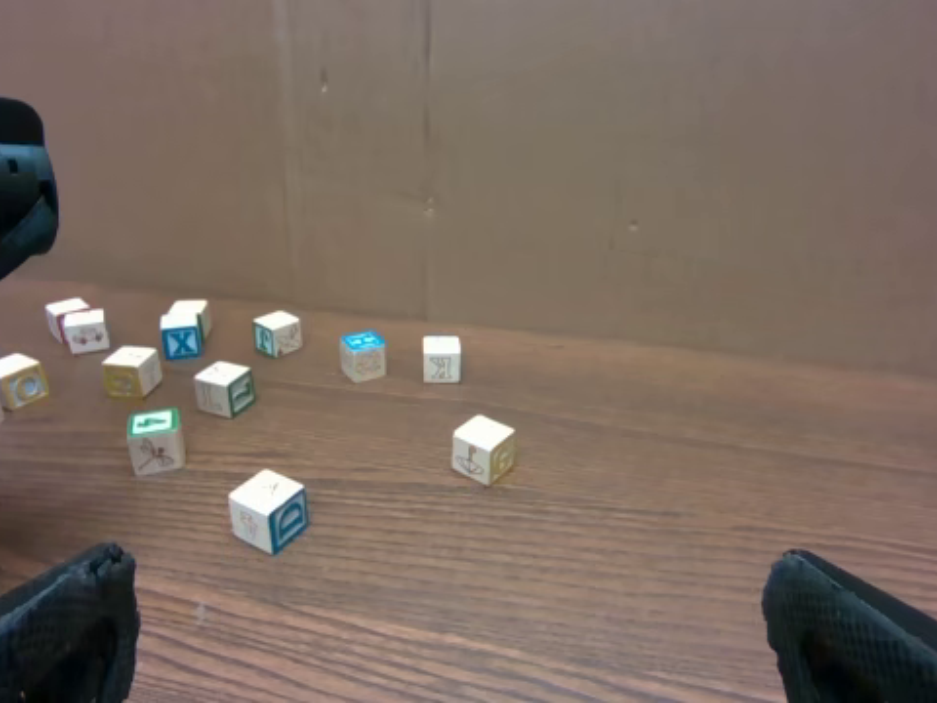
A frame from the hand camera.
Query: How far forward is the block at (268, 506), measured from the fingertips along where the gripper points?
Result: 20.2 centimeters.
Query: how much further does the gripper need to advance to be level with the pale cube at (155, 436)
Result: 26.8 centimeters from the fingertips.
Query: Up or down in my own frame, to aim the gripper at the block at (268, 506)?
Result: It's down.
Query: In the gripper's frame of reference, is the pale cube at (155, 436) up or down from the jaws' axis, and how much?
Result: You'd move 14.6 centimeters down.
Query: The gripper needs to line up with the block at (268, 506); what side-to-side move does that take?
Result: Maybe 10.7 centimeters to the left.
